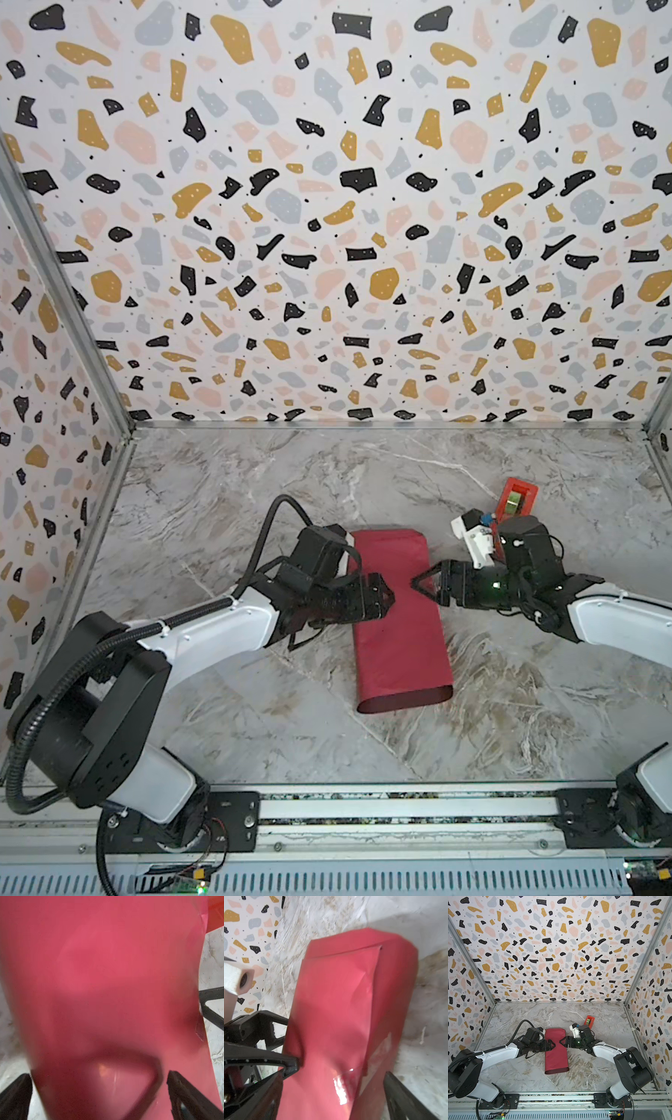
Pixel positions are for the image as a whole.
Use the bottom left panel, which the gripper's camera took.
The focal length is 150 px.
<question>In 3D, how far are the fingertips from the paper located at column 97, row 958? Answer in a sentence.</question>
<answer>The paper located at column 97, row 958 lies roughly 71 mm from the fingertips.</answer>
